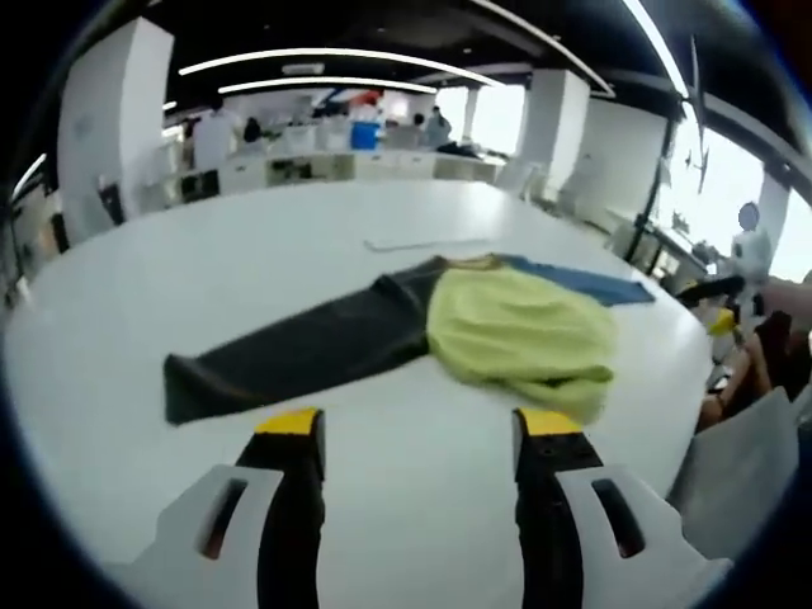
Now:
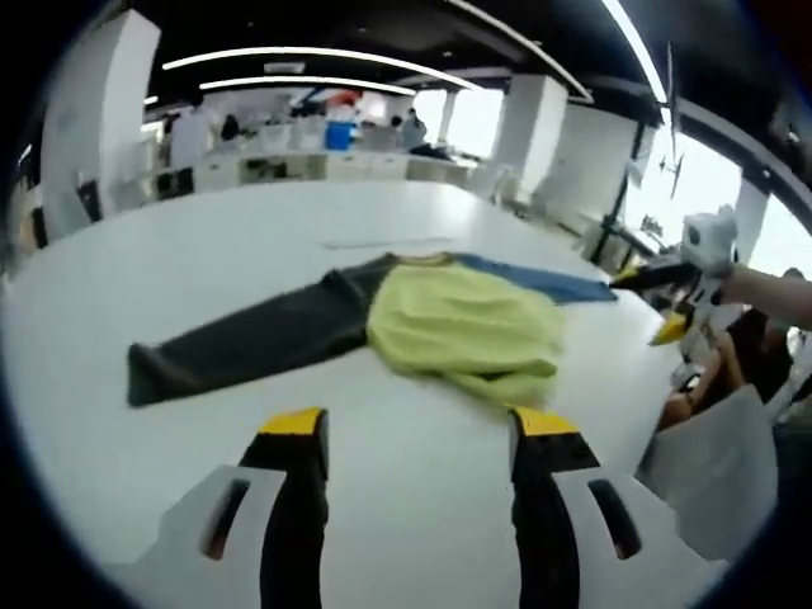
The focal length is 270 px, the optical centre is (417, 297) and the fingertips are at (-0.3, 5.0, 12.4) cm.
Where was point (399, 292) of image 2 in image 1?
[452, 297]
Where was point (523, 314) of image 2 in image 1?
[577, 317]
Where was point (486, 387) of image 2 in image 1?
[548, 394]
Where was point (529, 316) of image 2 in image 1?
[583, 320]
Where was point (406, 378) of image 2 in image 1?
[473, 387]
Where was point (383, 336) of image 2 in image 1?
[445, 344]
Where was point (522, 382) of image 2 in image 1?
[582, 388]
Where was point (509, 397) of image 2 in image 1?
[570, 403]
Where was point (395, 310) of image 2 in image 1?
[453, 316]
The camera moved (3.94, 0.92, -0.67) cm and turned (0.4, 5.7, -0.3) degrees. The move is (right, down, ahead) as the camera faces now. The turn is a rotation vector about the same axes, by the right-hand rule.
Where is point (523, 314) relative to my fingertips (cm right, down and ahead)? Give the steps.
Same point in image 1: (577, 317)
Lens distortion: too large to triangulate
Depth by eye ≈ 34.3 cm
Right of the camera ≈ 14.3 cm
Down from the camera ≈ 2.3 cm
From the fingertips = (right, down, depth) - fingertips = (14.3, 2.3, 34.3) - (-0.3, 5.0, 12.4) = (14.6, -2.7, 21.9) cm
Is that point where the fingertips would close? no
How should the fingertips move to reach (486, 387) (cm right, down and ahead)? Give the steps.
Same point in image 1: (548, 394)
Lens distortion: too large to triangulate
Depth by eye ≈ 24.7 cm
Right of the camera ≈ 6.8 cm
Down from the camera ≈ 8.8 cm
From the fingertips = (right, down, depth) - fingertips = (6.8, 8.8, 24.7) - (-0.3, 5.0, 12.4) = (7.1, 3.8, 12.3) cm
Is that point where the fingertips would close? no
